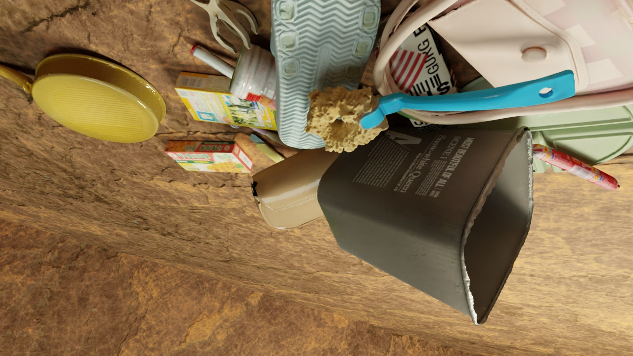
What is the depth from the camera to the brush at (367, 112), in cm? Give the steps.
Opposite edges: (308, 114), (571, 97)
Real size across the line of sight ≈ 24.5 cm
Size in pixels = sqrt((571 - 308)^2 + (114 - 97)^2) = 264 px
Focal length ≈ 450 px
Depth = focal length * real size / size in pixels = 450 * 24.5 / 264 = 41.8 cm
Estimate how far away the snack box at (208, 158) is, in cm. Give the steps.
Opposite edges: (166, 154), (249, 157)
Real size across the line of sight ≈ 16.1 cm
Size in pixels = sqrt((249 - 166)^2 + (157 - 154)^2) = 83 px
Depth = focal length * real size / size in pixels = 450 * 16.1 / 83 = 87.3 cm
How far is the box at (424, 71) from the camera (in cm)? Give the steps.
Opposite edges: (406, 38), (443, 126)
Real size across the line of sight ≈ 10.7 cm
Size in pixels = sqrt((443 - 406)^2 + (126 - 38)^2) = 95 px
Depth = focal length * real size / size in pixels = 450 * 10.7 / 95 = 50.7 cm
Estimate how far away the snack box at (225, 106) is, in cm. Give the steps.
Opposite edges: (180, 98), (274, 110)
Real size across the line of sight ≈ 14.0 cm
Size in pixels = sqrt((274 - 180)^2 + (110 - 98)^2) = 95 px
Depth = focal length * real size / size in pixels = 450 * 14.0 / 95 = 66.3 cm
